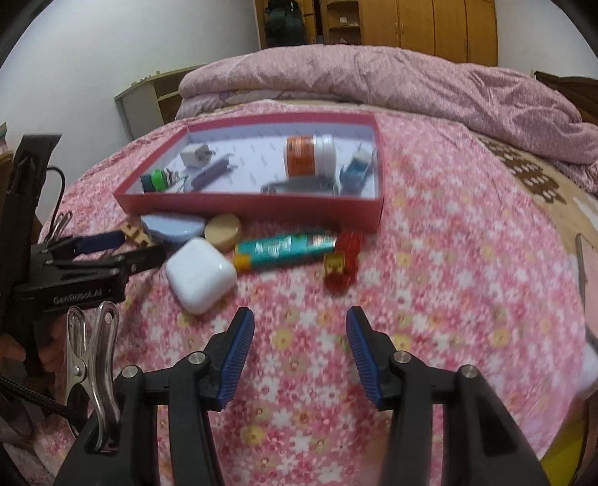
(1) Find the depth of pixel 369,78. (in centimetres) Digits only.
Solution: 53.6
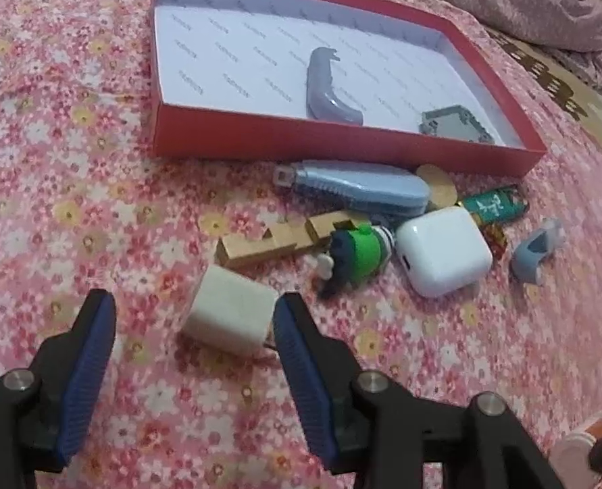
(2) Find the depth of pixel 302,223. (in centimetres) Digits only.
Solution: 19.6
